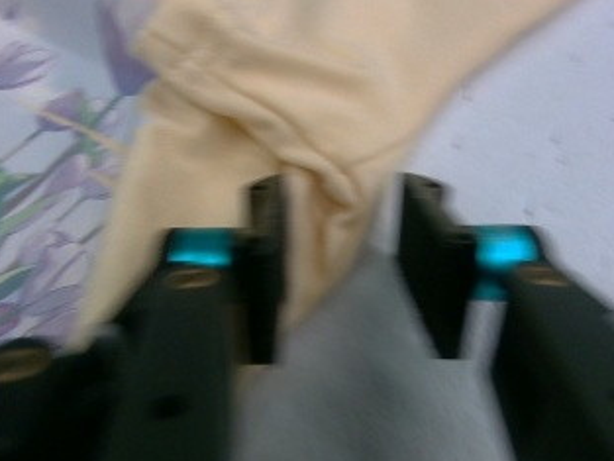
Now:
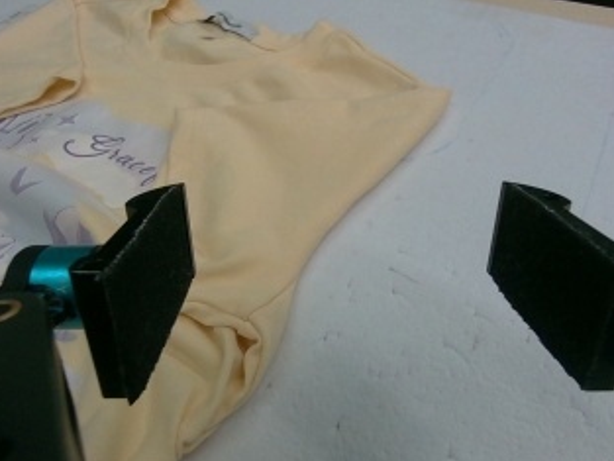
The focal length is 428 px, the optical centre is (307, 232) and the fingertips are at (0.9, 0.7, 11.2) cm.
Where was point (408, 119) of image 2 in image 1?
out of view
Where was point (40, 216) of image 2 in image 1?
[88, 16]
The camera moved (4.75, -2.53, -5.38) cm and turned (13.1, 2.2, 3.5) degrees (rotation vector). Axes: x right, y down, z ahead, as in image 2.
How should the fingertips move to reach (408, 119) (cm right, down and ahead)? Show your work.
Same point in image 1: out of view, so can't triangulate
Depth by eye ≈ 23.9 cm
Right of the camera = (x − centre x) × depth / focal length = (408 − 307) × 23.9 / 428 = 5.6 cm
Down from the camera = (y − centre y) × depth / focal length = (119 − 232) × 23.9 / 428 = -6.3 cm
From the fingertips = (right, down, depth) − fingertips = (5.6, -6.3, 23.9) − (0.9, 0.7, 11.2) = (4.7, -7.0, 12.7) cm
Would closing now pinch that exact spot? no
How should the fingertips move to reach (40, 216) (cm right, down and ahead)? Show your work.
Same point in image 1: (88, 16)
Lens distortion: small
Corrected for the turn = (88, 16) rotated by (-13.1, -2.2, -3.5) degrees = (76, 138)
Parallax in y = 138 − 216 = -78 px
Pixels from centre = 138 − 232 = -94 px
Depth = (focal length × move down − pixels from centre × move ahead) / parallax = (428 × (-2.53) − (-94) × (-5.38)) / (-78) = (-1082.84 − 505.72) / (-78) = -1588.56 / (-78) = 20.4 cm
Right of the camera ≈ -12.9 cm
Down from the camera ≈ -0.8 cm
From the fingertips = (right, down, depth) − fingertips = (-12.9, -0.8, 20.4) − (0.9, 0.7, 11.2) = (-13.8, -1.5, 9.2) cm
Would closing now pinch that exact spot? no
